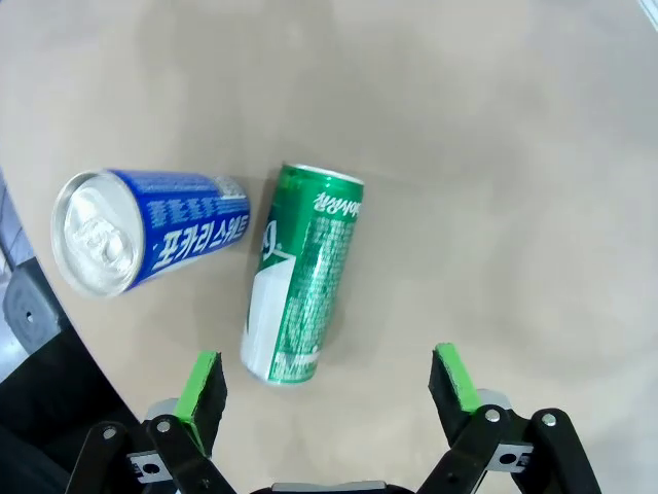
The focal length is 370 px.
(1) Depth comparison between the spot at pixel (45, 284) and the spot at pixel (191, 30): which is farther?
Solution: It's the spot at pixel (45, 284).
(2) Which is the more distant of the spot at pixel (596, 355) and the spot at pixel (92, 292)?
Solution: The spot at pixel (596, 355) sits farther back.
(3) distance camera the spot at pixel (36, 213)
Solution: The spot at pixel (36, 213) sits about 0.28 meters away.
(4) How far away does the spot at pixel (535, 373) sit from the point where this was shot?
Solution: 0.25 meters from the camera.
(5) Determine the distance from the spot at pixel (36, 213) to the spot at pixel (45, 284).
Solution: 0.81 meters
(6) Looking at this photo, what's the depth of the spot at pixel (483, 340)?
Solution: 0.25 meters from the camera.
